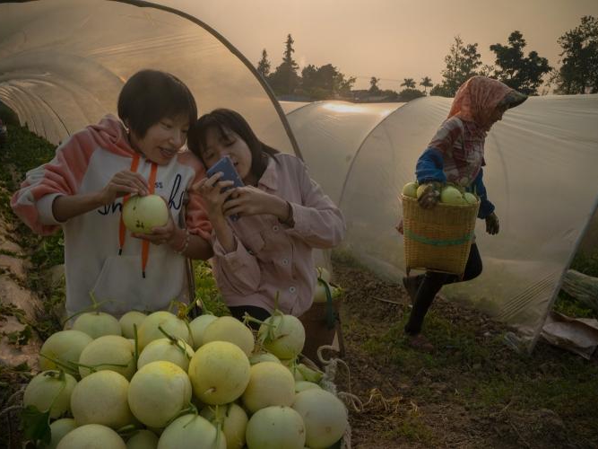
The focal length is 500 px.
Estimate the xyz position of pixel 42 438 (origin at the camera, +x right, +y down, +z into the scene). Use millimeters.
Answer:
(-605, 504, 1184)

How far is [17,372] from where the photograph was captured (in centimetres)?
160

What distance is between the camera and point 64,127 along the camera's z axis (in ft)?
32.3

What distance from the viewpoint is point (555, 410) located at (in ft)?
12.7

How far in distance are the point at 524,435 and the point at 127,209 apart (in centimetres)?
302

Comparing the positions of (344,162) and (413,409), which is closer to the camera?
(413,409)

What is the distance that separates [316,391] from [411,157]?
19.2ft

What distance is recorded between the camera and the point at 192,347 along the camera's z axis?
5.04 ft

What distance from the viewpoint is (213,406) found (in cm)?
134

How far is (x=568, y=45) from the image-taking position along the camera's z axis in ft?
102

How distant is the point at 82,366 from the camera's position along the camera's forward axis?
137cm

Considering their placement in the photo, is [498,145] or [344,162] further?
[344,162]

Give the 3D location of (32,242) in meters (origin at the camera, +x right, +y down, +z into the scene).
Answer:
(-3.51, 0.24, 6.61)

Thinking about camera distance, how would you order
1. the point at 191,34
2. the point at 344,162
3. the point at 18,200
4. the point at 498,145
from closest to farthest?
the point at 18,200, the point at 191,34, the point at 498,145, the point at 344,162

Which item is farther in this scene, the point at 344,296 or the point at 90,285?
the point at 344,296

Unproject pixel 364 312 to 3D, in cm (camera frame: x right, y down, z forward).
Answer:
(76, 102, 586)

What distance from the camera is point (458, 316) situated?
18.7 ft

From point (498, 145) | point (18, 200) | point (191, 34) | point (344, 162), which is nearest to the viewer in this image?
point (18, 200)

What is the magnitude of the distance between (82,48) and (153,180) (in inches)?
67.4

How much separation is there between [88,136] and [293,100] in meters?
36.0

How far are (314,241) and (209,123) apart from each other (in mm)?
765

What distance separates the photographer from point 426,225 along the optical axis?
389 centimetres

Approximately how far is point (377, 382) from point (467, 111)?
238 cm
